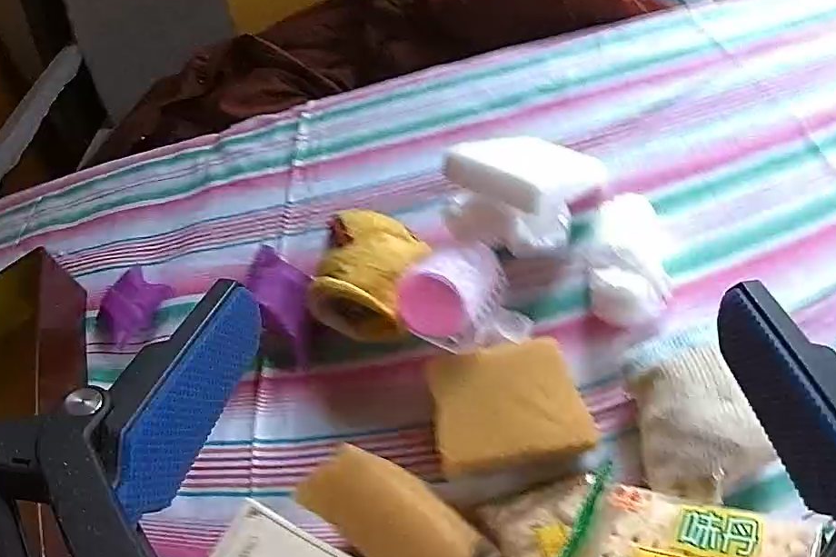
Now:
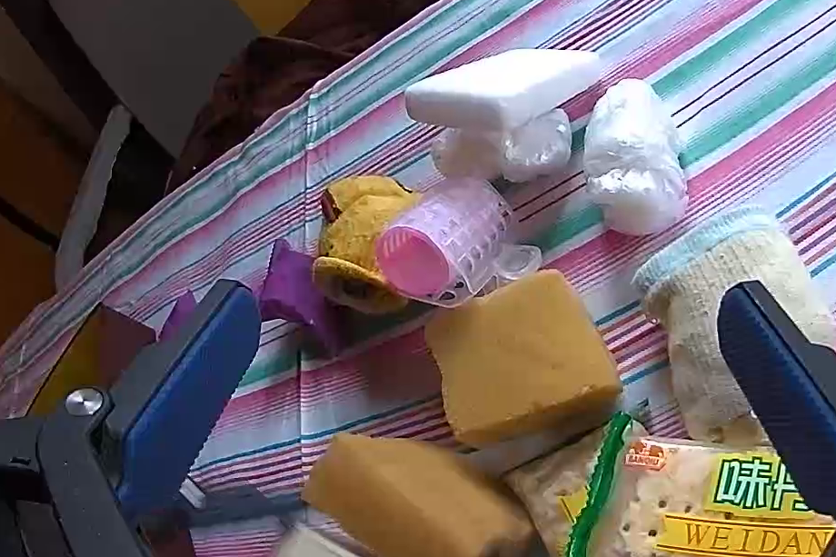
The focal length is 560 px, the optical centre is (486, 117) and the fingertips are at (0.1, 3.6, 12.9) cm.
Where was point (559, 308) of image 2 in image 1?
[556, 371]
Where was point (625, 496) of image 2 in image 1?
[604, 530]
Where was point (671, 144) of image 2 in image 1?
[660, 258]
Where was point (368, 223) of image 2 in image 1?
[384, 259]
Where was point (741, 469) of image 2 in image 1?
[699, 518]
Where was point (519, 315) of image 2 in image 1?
[519, 371]
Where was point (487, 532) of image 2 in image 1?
[472, 549]
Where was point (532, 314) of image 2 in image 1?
[531, 372]
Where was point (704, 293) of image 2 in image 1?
[686, 380]
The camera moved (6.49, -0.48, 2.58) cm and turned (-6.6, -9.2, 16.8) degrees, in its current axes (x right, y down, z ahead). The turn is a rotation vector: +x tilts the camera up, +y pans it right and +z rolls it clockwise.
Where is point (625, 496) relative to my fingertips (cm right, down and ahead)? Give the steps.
Match in image 1: (604, 530)
Lens distortion: too large to triangulate
Depth ≈ 13.4 cm
Right of the camera ≈ 4.1 cm
Down from the camera ≈ 11.2 cm
From the fingertips = (right, down, depth) − fingertips = (4.1, 11.2, 13.4) − (0.1, 3.6, 12.9) = (4.0, 7.6, 0.5) cm
Would closing now pinch that exact spot? no
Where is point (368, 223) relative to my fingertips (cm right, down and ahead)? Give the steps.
Match in image 1: (384, 259)
Lens distortion: small
Without the rotation = (384, 259) rotated by (6.6, 9.2, -16.8) degrees = (510, 201)
Shift in x = 510 − 368 = 142 px
Pixels from centre = 510 − 486 = 24 px
Depth = (focal length × move right − pixels from centre × move ahead) ÷ shift = (560 × 6.49 − 24 × 2.58) ÷ 142 = (3634.4 − 61.92) ÷ 142 = 3572.48 ÷ 142 = 25.2 cm
Right of the camera ≈ -5.4 cm
Down from the camera ≈ 4.9 cm
From the fingertips = (right, down, depth) − fingertips = (-5.4, 4.9, 25.2) − (0.1, 3.6, 12.9) = (-5.5, 1.3, 12.3) cm
Would closing now pinch that exact spot? no
